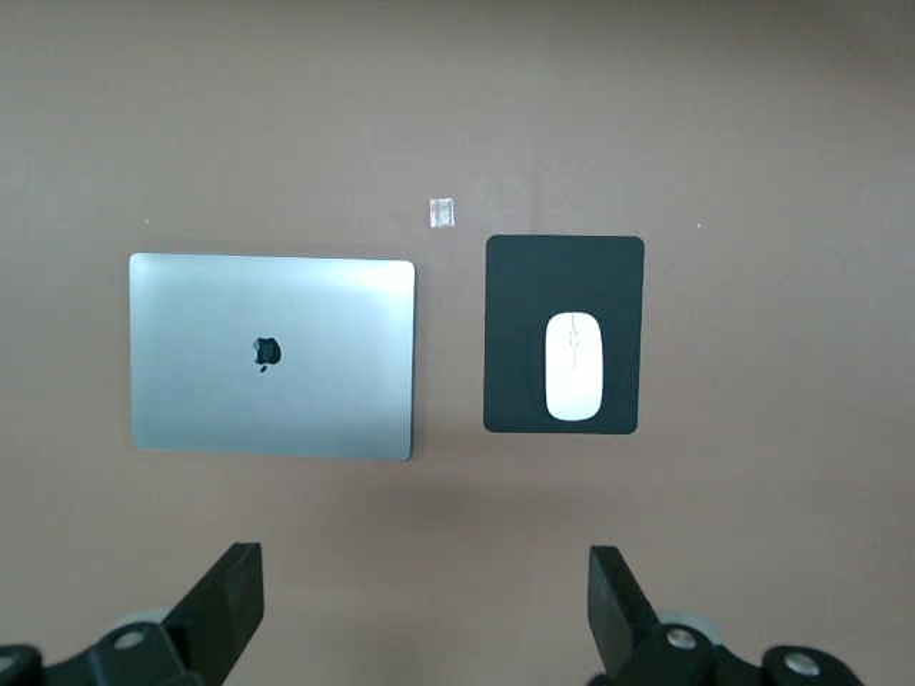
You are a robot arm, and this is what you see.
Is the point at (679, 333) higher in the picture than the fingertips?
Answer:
yes
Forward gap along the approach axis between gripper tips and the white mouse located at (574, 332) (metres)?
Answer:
0.412 m
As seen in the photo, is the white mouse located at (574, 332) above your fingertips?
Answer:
yes
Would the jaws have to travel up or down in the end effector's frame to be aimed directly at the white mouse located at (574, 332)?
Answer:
up
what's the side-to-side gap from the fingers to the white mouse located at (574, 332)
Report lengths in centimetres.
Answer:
right by 12.5 cm
